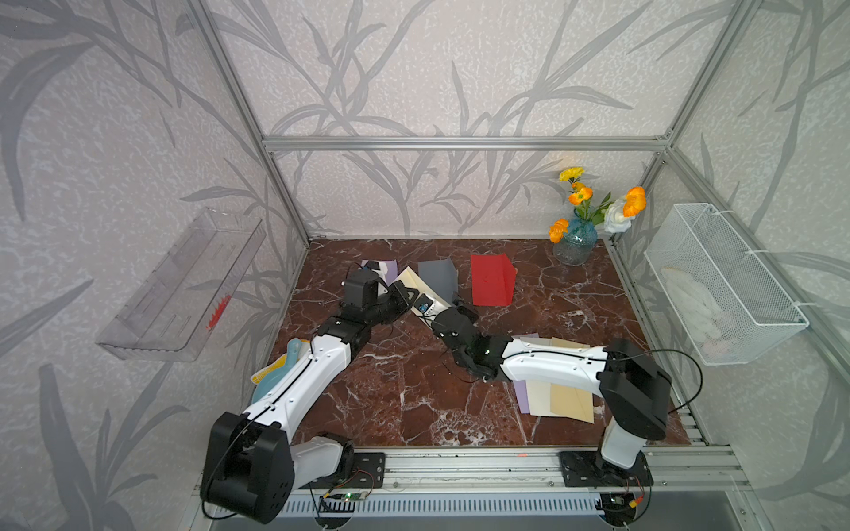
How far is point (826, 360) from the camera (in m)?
0.559
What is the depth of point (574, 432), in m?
0.809
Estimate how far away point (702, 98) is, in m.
0.848
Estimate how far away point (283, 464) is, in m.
0.418
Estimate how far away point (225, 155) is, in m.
0.839
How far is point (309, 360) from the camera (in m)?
0.519
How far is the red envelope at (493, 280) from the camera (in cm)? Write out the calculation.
Opposite edges: (471, 281), (515, 279)
True span ≈ 14.7 cm
Span in the image = √((515 - 471)² + (281 - 279)²) = 44 px
Focal length ≈ 330 px
Depth = focal length · true span / span in the image = 330 · 14.7 / 44 = 110.2 cm
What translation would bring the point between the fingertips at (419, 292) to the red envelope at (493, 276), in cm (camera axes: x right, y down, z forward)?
23.1, -3.2, 29.9
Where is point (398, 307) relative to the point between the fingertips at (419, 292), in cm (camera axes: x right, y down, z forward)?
-3.9, 2.5, -9.2
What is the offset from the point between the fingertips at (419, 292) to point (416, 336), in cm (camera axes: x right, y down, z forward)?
-2.2, 14.2, 15.3
